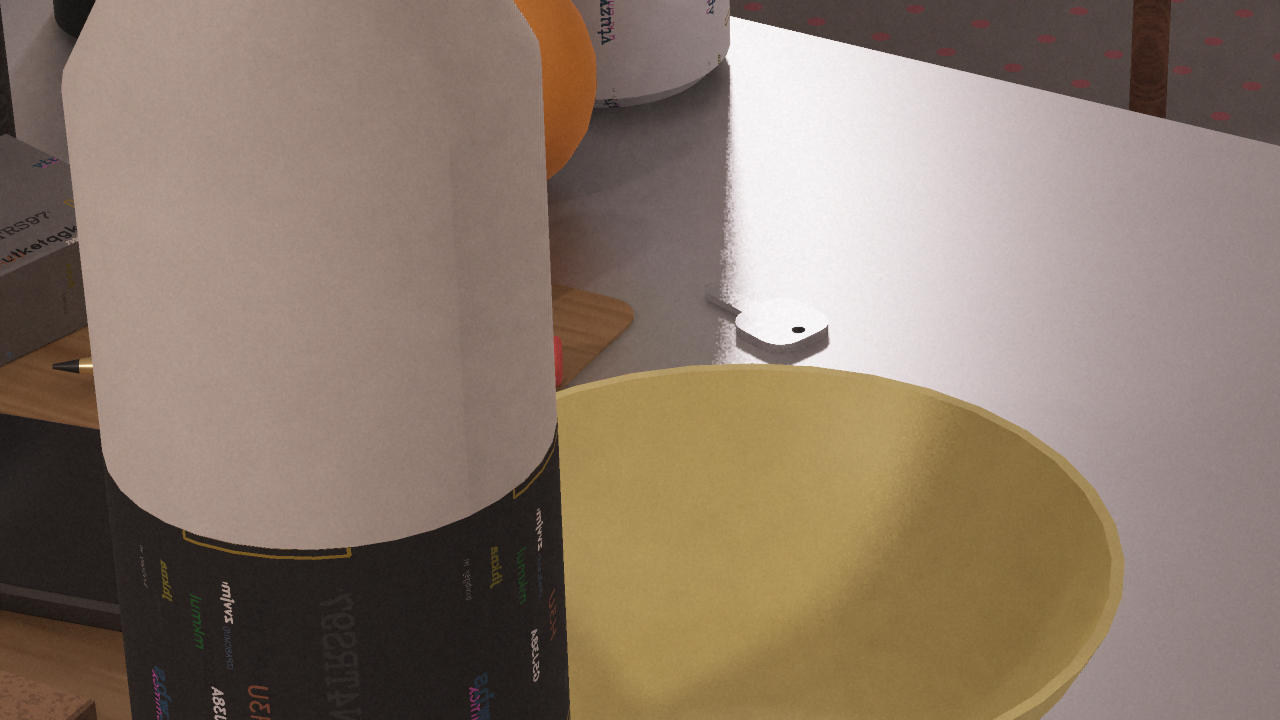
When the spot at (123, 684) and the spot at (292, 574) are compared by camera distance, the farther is the spot at (123, 684).
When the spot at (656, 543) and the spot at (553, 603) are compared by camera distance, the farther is the spot at (656, 543).
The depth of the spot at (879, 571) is 964 mm.
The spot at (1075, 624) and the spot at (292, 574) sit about 250 mm from each other.
